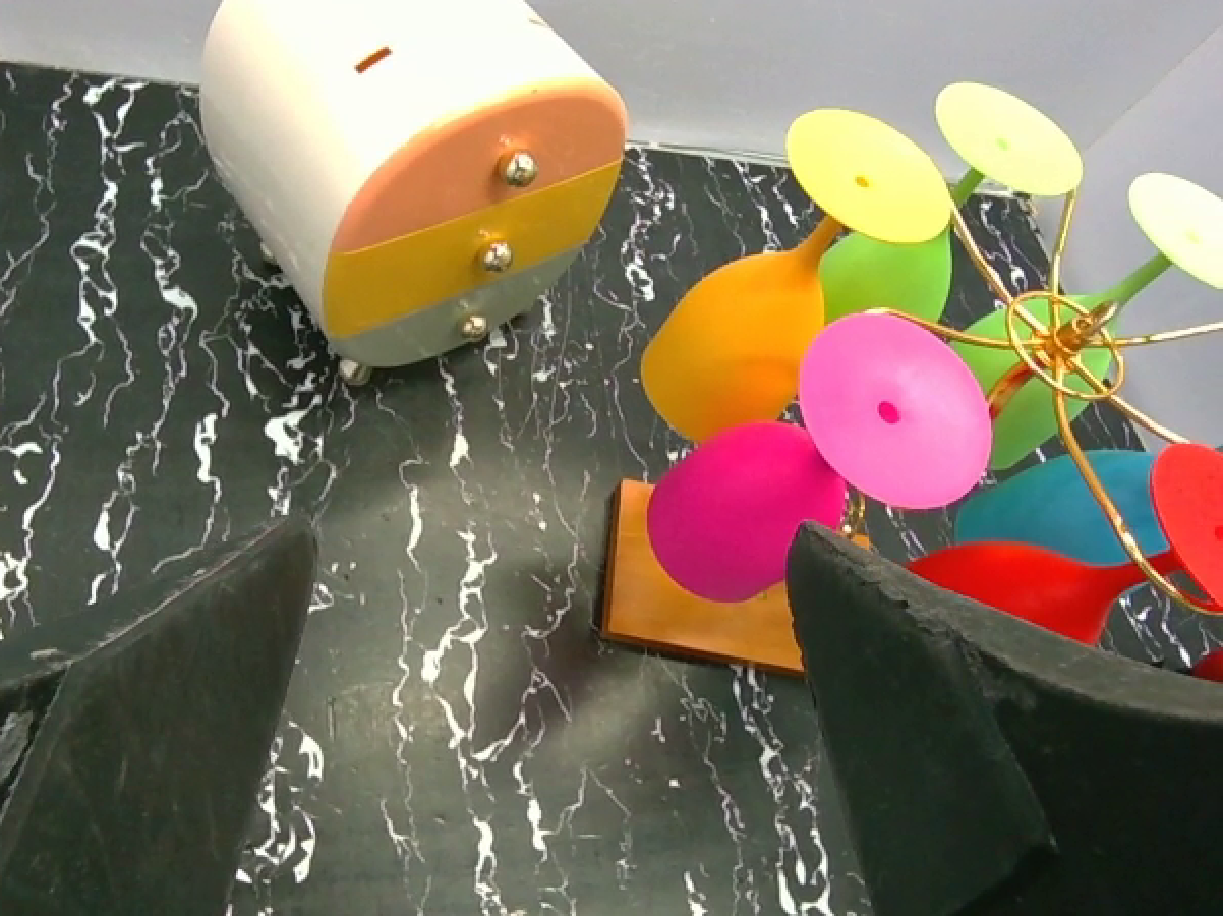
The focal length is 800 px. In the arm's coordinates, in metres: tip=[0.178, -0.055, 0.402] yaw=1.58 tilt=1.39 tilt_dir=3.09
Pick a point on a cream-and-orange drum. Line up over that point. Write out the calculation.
Cream-and-orange drum: pixel (416, 143)
Going straight down, the gripper lands at: (368, 772)
Gap right in the picture ≈ -0.027 m, ignoring height (the point only appears right of the landing spot because of the viewpoint)
Gap up in the picture ≈ 0.272 m
Picture right, in the arm's axes = (cos(yaw), sin(yaw)) = (cos(1.58), sin(1.58)) = (-0.009, 1.000)
Picture up, in the arm's axes = (-sin(yaw), cos(yaw)) = (-1.000, -0.009)
Move = gap right * picture right + gap up * picture up = -0.027 * (-0.009, 1.000) + 0.272 * (-1.000, -0.009) = (-0.272, -0.029) m
Target = tip + move = (0.178, -0.055) + (-0.272, -0.029) = (-0.094, -0.084) m
Distance to move = sqrt((-0.272)^2 + (-0.029)^2) = 0.274 m
Lined up already (within 0.02 m)? 0.274 >= 0.02, so no
